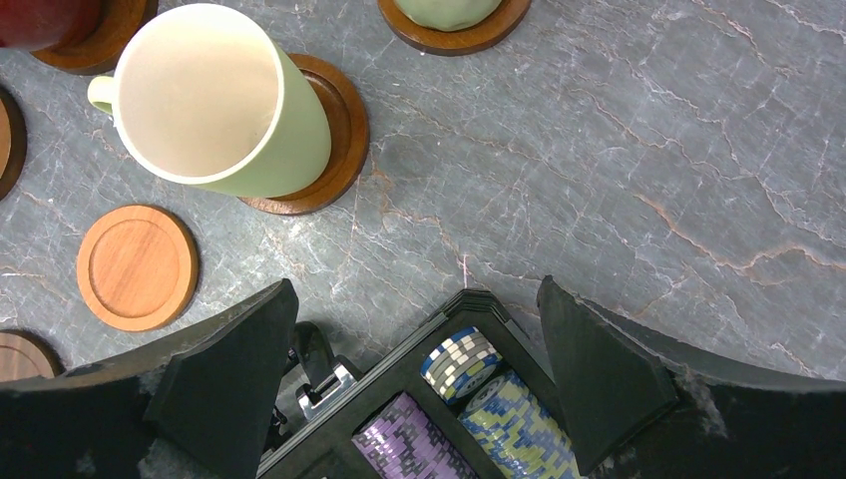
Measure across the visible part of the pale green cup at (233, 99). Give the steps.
True size ≈ 7.8 cm
Opposite edges: (154, 173), (283, 53)
Size in pixels = √((283 − 154)² + (173 − 53)²) = 176 px
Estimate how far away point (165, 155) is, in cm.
20.1
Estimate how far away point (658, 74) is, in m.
0.28
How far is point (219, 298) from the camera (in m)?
0.30
